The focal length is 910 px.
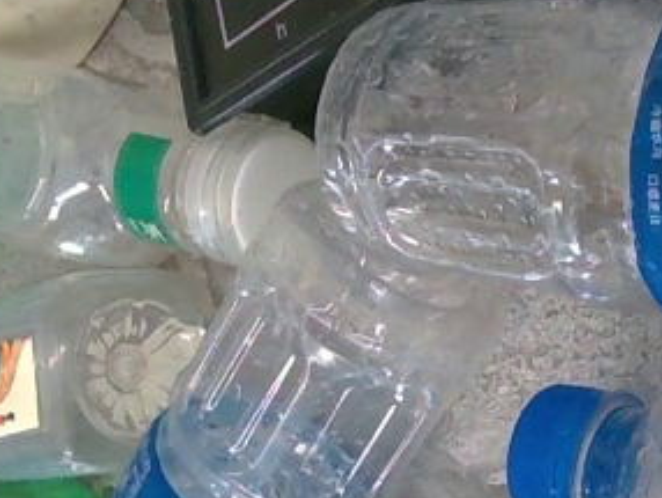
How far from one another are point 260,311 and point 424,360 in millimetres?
38

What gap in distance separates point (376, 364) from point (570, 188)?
6.3 centimetres

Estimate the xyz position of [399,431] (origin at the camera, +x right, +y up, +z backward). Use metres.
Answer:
(0.016, -0.042, -0.204)

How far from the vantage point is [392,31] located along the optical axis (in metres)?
0.185

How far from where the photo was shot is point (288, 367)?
7.75 inches

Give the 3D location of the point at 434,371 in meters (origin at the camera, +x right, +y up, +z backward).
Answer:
(0.023, -0.027, -0.196)

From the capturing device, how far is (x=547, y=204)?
0.503 feet

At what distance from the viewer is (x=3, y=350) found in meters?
0.277

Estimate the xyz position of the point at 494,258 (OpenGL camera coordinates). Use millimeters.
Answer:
(31, -2, -169)

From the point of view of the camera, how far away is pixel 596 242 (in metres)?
0.150

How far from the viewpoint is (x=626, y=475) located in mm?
156

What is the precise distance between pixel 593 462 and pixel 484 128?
66 mm

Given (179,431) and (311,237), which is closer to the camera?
(311,237)

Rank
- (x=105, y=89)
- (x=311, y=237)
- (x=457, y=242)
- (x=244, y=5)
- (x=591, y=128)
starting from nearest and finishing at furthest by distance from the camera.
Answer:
(x=591, y=128)
(x=457, y=242)
(x=311, y=237)
(x=244, y=5)
(x=105, y=89)

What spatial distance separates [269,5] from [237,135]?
1.36 inches

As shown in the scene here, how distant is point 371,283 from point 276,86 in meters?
0.069

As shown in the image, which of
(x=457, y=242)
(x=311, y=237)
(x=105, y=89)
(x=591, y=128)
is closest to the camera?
(x=591, y=128)

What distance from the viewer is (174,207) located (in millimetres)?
253

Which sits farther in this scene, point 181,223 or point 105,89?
point 105,89

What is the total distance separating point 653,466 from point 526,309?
0.259 feet

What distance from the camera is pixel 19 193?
0.940ft

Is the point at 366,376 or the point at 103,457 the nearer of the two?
the point at 366,376

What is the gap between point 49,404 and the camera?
0.259 metres
